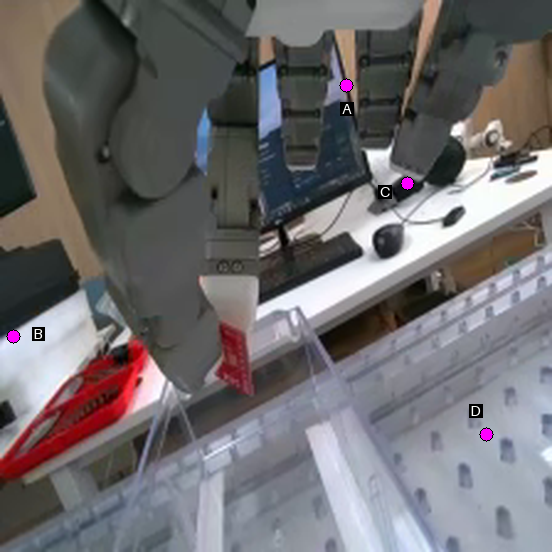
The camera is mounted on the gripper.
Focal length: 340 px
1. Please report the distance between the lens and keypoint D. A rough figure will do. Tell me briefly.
About 18cm from the camera.
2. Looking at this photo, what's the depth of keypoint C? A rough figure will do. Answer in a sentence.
It's roughly 96cm from the lens.
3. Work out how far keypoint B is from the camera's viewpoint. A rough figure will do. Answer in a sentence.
Keypoint B sits about 81cm away.
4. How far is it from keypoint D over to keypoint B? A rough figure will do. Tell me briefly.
approx 98cm
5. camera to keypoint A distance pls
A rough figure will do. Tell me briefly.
Estimated at 91cm.
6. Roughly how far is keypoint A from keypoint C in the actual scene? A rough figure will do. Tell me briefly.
Around 27cm, point to point.
